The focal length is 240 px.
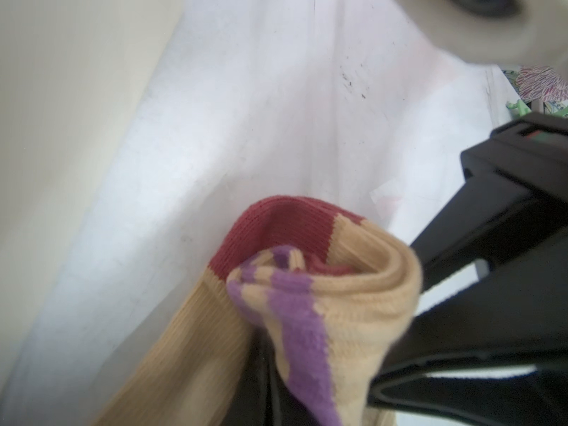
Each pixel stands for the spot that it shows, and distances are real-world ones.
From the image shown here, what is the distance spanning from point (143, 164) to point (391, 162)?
0.155m

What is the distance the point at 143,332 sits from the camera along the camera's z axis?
81mm

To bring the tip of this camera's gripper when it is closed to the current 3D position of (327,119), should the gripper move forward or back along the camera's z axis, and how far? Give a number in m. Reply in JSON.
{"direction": "forward", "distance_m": 0.054}

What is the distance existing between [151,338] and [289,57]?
5.96 inches

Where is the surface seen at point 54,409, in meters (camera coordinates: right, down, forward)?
(-0.067, 0.054, 0.067)

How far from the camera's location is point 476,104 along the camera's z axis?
0.899 ft

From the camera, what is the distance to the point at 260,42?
0.439 feet

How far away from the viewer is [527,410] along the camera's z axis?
7.6 centimetres

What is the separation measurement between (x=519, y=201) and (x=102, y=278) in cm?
12.8

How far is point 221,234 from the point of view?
0.101 m

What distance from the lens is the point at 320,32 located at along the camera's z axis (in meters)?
0.163

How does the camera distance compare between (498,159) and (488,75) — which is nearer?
(498,159)

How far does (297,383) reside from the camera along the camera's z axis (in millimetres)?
62

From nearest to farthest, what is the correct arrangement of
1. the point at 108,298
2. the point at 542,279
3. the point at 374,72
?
the point at 542,279
the point at 108,298
the point at 374,72

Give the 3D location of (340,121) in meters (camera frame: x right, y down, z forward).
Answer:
(0.036, -0.055, 0.155)

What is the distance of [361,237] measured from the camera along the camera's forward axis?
83 mm

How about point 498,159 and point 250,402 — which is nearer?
point 250,402

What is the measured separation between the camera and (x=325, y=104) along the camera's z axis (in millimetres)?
151

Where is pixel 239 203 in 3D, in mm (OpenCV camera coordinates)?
(-21, -4, 107)

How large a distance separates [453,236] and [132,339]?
10.9 centimetres

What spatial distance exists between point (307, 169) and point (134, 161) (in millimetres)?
83

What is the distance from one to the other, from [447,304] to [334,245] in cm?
3.5

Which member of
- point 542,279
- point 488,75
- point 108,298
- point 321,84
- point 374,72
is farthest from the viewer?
point 488,75

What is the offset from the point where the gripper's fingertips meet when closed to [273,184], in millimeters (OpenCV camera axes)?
(1, -62, 24)

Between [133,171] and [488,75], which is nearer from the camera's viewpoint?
[133,171]

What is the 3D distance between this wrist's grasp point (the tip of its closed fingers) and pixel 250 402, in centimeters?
3.3

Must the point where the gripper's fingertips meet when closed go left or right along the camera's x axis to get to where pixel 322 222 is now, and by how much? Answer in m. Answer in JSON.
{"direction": "right", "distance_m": 0.021}
